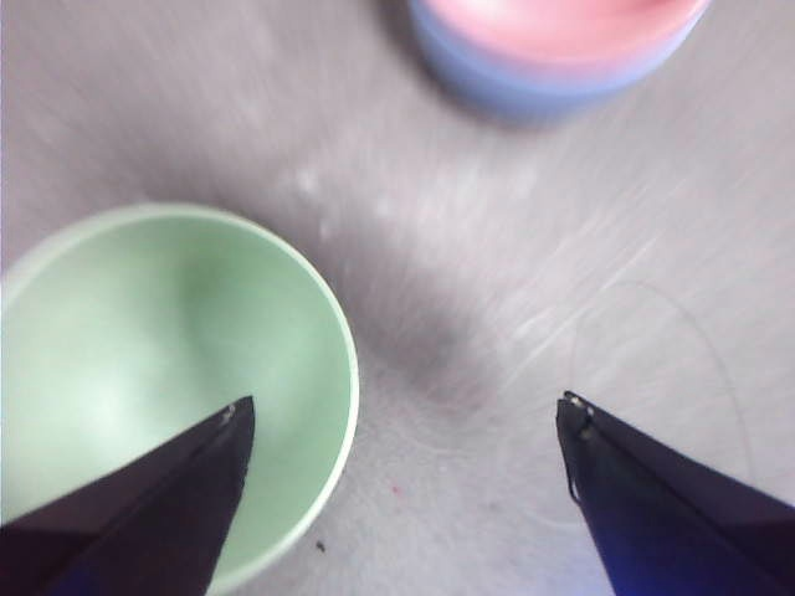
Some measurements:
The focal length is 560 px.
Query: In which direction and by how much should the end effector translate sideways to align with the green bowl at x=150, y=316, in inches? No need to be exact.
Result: Probably 5 in to the left.
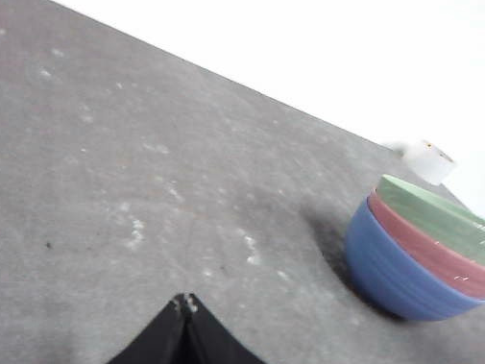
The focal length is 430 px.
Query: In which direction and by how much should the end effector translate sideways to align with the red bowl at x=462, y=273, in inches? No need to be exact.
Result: Probably 9 in to the right.
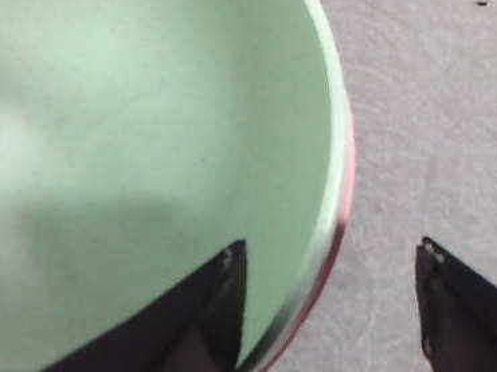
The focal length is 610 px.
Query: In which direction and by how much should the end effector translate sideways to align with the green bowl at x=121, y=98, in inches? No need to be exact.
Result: Probably 3 in to the left.
